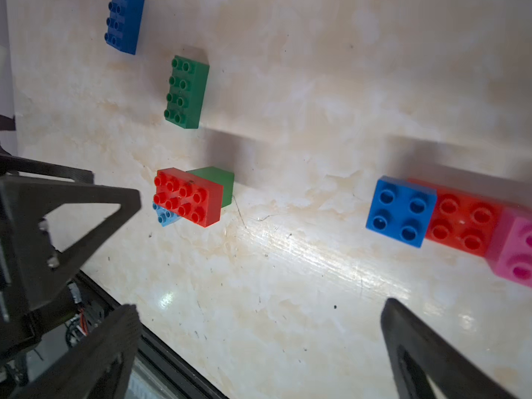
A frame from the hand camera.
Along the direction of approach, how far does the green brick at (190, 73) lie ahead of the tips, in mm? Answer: 200 millimeters
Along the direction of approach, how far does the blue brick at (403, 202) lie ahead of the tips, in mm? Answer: 66 millimeters
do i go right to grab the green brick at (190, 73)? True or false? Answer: false
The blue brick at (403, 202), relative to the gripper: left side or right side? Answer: right
